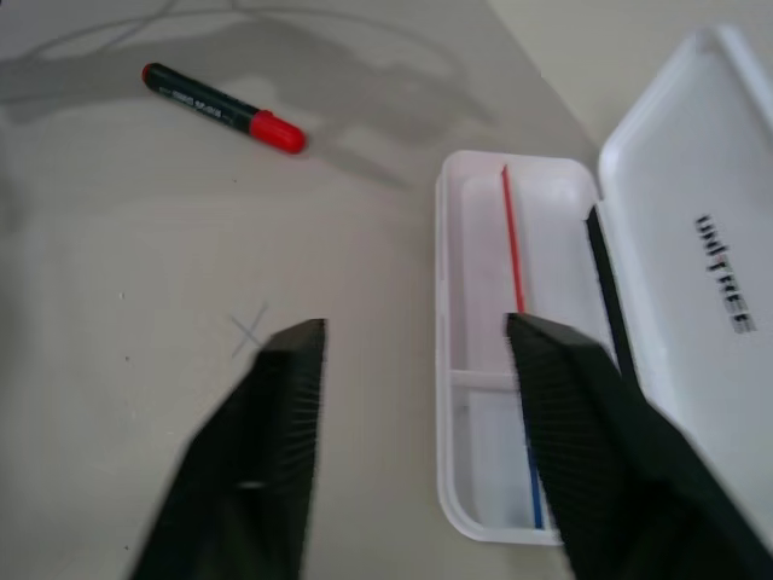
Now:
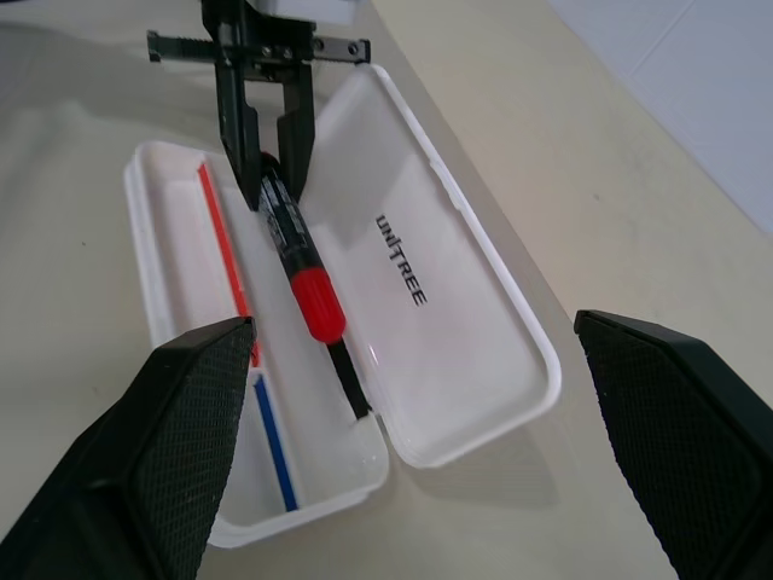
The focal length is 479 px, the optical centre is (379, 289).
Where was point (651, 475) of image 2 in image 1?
on the gripper
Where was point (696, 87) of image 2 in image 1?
out of view
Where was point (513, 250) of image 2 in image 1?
out of view
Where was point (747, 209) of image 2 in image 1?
out of view
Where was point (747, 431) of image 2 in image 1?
on the gripper
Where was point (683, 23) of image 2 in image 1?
out of view
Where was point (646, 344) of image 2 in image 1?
on the gripper
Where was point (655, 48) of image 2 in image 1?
out of view
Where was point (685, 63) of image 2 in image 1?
out of view
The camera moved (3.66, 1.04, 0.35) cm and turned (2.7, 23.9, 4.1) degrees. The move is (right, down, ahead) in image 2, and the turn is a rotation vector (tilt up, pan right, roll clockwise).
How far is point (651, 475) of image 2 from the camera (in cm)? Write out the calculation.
In image 1: it moves with the camera, so can't triangulate
Estimated depth ≈ 7.4 cm
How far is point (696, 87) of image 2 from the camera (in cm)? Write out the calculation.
In image 1: out of view, so can't triangulate
Estimated depth ≈ 50.9 cm
